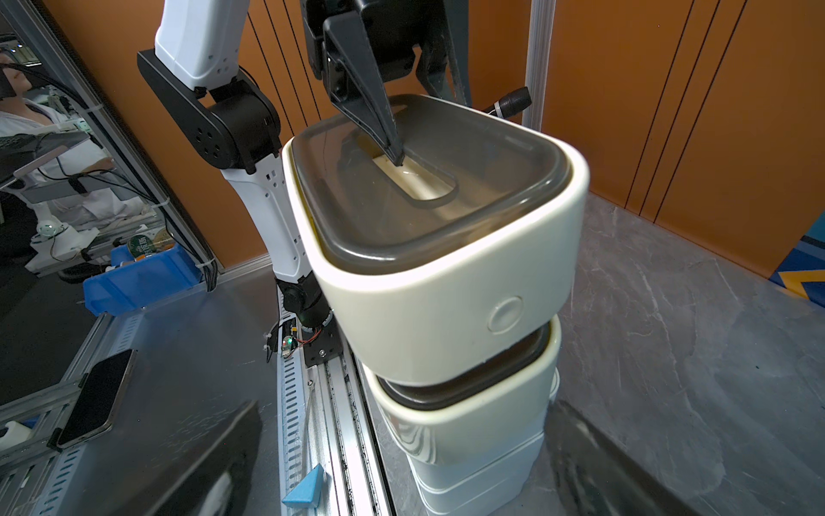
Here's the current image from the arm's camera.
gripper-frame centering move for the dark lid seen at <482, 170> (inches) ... right 1.3; up 2.4
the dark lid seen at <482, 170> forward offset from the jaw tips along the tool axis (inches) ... 2.5
